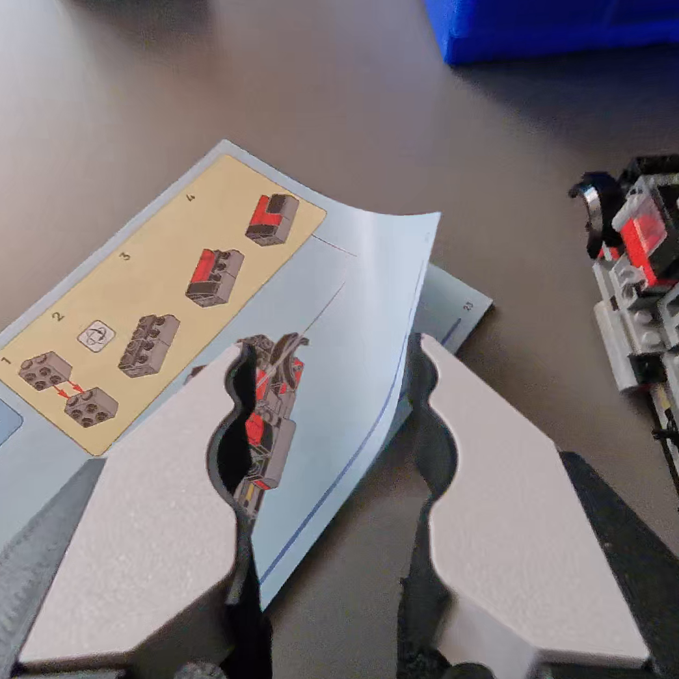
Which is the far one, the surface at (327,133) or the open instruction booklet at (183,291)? surface at (327,133)
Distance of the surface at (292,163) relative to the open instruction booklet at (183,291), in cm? 7.2
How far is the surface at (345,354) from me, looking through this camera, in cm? 17.8
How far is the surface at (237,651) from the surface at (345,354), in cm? 9.6
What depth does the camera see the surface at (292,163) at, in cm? 22.1
